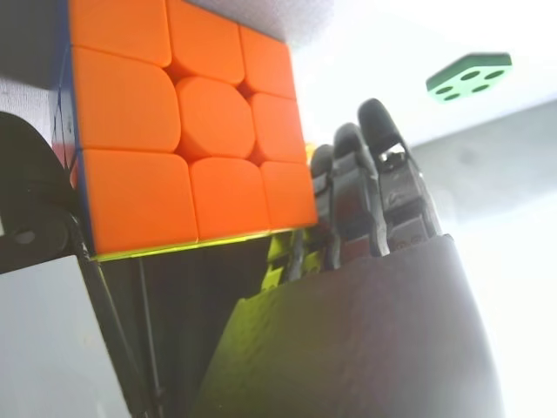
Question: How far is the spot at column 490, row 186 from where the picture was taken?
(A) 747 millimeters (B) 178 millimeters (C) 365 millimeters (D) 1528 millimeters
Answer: (C) 365 millimeters

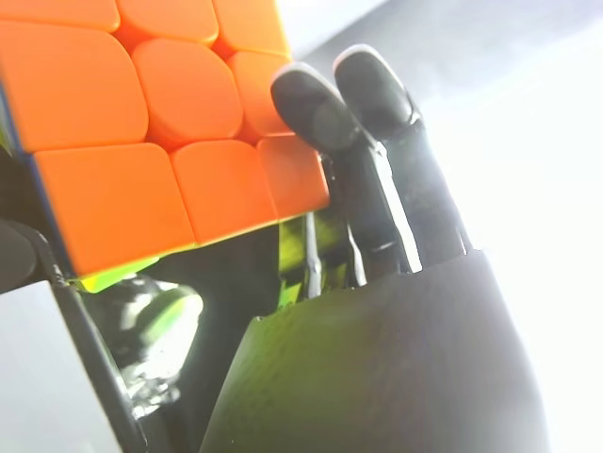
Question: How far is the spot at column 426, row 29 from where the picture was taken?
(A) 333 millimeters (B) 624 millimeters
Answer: (A) 333 millimeters

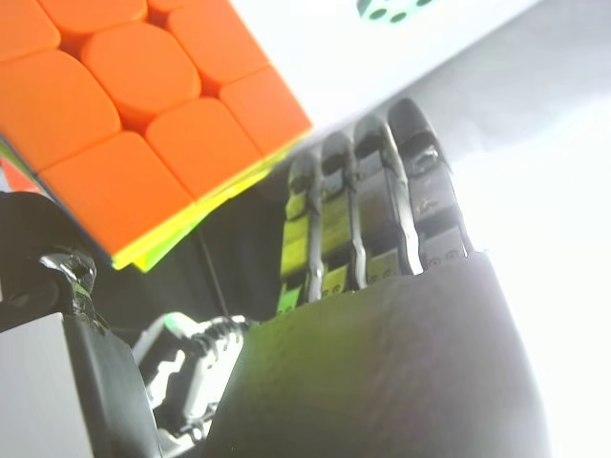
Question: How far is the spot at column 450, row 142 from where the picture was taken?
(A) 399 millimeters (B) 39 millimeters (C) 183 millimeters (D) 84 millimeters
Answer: (A) 399 millimeters

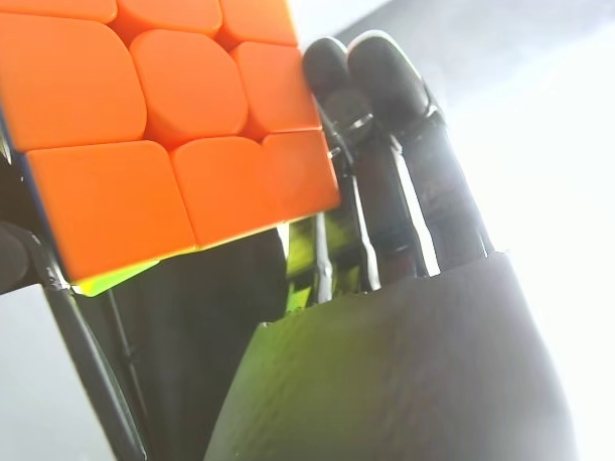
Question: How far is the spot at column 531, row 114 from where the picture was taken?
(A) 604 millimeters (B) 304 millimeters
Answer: (B) 304 millimeters

